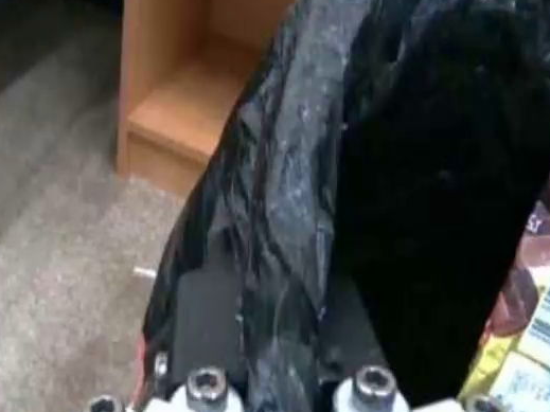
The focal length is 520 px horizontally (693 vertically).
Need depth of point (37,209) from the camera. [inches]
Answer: 24.1 inches.
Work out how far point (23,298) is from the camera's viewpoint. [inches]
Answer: 20.5 inches.
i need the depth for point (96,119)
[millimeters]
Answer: 767 millimeters.
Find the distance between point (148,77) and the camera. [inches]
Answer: 27.2 inches.
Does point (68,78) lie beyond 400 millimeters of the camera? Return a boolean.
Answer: True
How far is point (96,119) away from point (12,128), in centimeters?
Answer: 12.2 centimeters.
